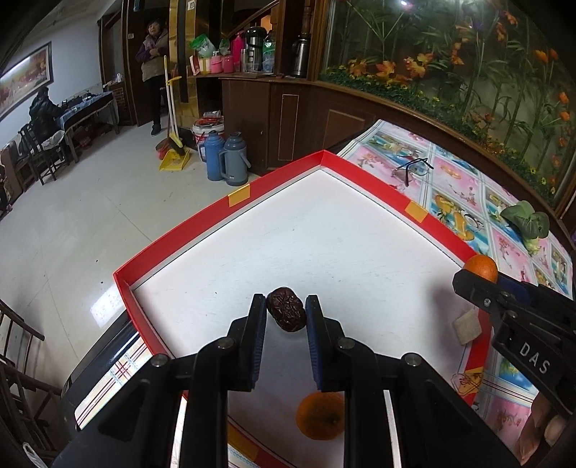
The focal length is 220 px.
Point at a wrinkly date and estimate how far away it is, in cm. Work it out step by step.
Pixel: (286, 314)
Edge pixels: (273, 318), (301, 300)
Size in pixels = sqrt((301 - 273)**2 + (318 - 300)**2) = 33 px
Physical size ~ 1.8 cm
Distance = focal length * physical size / size in pixels = 220 * 1.8 / 33 = 12.0 cm
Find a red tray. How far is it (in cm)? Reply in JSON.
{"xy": [220, 205], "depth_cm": 18.0}
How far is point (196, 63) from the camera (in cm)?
118.1
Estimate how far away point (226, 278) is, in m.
0.165
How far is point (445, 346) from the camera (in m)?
0.139
